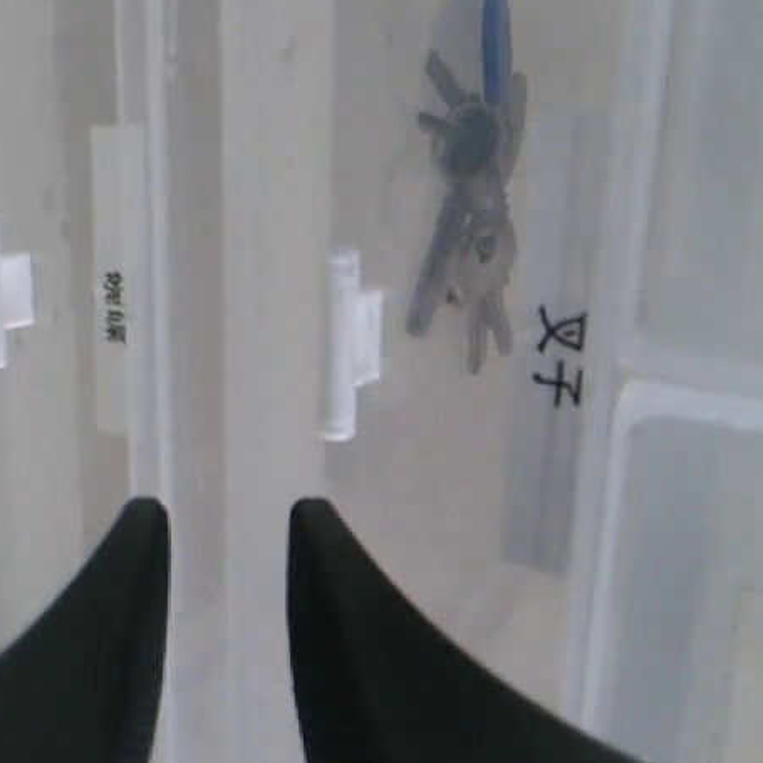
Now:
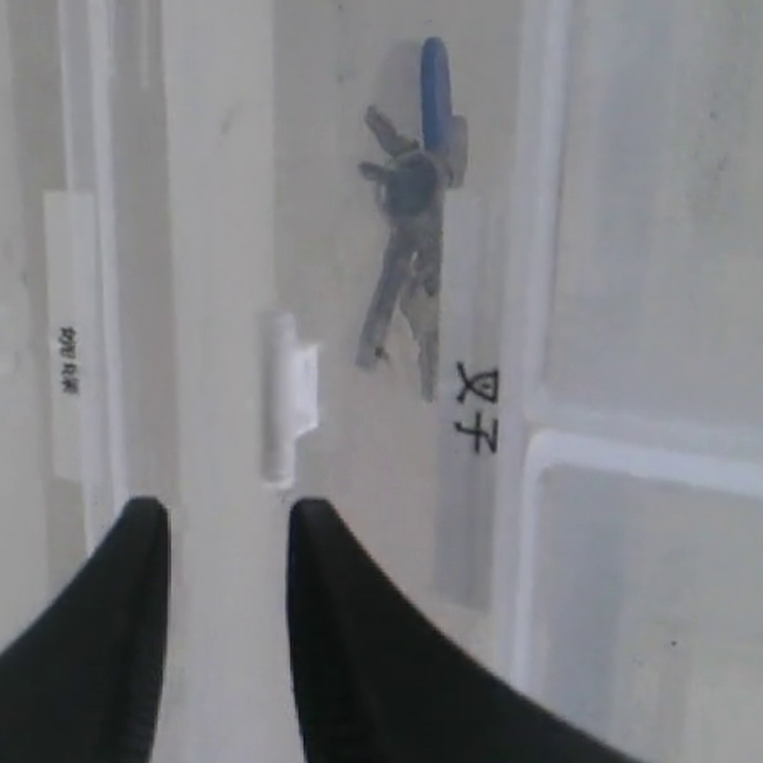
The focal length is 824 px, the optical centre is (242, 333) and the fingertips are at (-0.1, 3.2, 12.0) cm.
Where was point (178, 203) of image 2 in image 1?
[233, 145]
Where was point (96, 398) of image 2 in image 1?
[142, 348]
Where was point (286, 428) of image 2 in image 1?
[346, 378]
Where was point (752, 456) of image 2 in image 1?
out of view
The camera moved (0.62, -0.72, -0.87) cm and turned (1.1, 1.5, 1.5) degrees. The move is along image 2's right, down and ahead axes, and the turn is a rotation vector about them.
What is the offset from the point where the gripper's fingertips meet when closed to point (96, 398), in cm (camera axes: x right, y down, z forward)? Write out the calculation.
Match in image 1: (142, 348)
Lens distortion: small
Without the rotation = (142, 348) rotated by (-1.1, -1.5, -1.5) degrees = (121, 367)
Parallax in y = 367 - 398 = -31 px
Pixels from centre = 367 - 333 = 34 px
Depth = (focal length * move down - pixels from centre * move ahead) / parallax = (824 * (-0.72) - 34 * (-0.87)) / (-31) = (-593.28 - (-29.58)) / (-31) = -563.7 / (-31) = 18.2 cm
Right of the camera = (x - centre x) * depth / focal length = (96 - 242) * 18.2 / 824 = -3.2 cm
Down from the camera = (y - centre y) * depth / focal length = (398 - 333) * 18.2 / 824 = 1.4 cm
Offset = (right, down, depth) - fingertips = (-3.2, 1.4, 18.2) - (-0.1, 3.2, 12.0) = (-3.1, -1.8, 6.2) cm
Between the fingers? no
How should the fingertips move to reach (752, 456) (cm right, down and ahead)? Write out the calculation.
Match in image 1: out of view, so can't triangulate
Depth ≈ 11.8 cm
Right of the camera = (x - centre x) * depth / focal length = (752 - 242) * 11.8 / 824 = 7.3 cm
Down from the camera = (y - centre y) * depth / focal length = (456 - 333) * 11.8 / 824 = 1.8 cm
Offset = (right, down, depth) - fingertips = (7.3, 1.8, 11.8) - (-0.1, 3.2, 12.0) = (7.4, -1.4, -0.2) cm
Between the fingers? no
